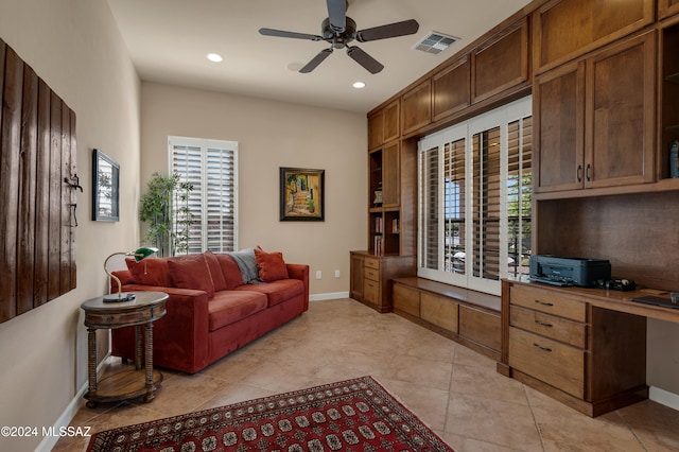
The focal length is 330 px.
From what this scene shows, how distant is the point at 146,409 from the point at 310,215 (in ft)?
11.3

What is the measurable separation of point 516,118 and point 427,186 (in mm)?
1574

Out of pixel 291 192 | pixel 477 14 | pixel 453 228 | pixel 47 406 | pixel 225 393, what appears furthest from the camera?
pixel 291 192

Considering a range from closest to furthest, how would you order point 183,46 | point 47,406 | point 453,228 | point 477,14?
1. point 47,406
2. point 477,14
3. point 183,46
4. point 453,228

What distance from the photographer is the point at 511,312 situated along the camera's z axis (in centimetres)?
270

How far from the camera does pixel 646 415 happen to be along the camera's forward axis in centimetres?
218

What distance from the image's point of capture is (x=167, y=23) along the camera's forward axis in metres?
3.09

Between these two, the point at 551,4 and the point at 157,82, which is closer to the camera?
the point at 551,4

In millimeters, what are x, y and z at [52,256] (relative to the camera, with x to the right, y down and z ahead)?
(-1484, 156, 1731)

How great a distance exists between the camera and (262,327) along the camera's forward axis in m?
3.54

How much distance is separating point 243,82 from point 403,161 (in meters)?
2.40

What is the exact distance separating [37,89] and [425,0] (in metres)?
2.72

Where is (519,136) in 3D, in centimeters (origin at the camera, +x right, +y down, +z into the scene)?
(172, -86, 321)

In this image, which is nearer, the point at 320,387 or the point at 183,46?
the point at 320,387

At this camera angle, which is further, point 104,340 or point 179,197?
point 179,197

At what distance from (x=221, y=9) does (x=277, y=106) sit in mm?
2245

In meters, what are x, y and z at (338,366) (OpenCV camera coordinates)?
(0.00, 1.22, 2.90)

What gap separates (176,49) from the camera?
3543 mm

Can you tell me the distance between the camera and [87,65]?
243 centimetres

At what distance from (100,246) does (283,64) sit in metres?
2.66

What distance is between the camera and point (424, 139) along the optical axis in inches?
184

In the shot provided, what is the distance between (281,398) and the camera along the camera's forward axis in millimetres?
2361

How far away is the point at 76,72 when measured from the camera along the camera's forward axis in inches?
88.0
